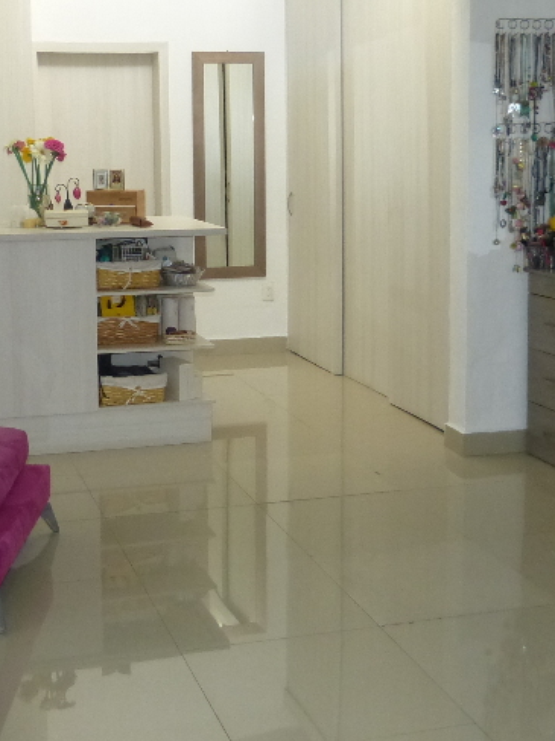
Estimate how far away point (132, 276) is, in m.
5.520
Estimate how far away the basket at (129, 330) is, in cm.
562.5
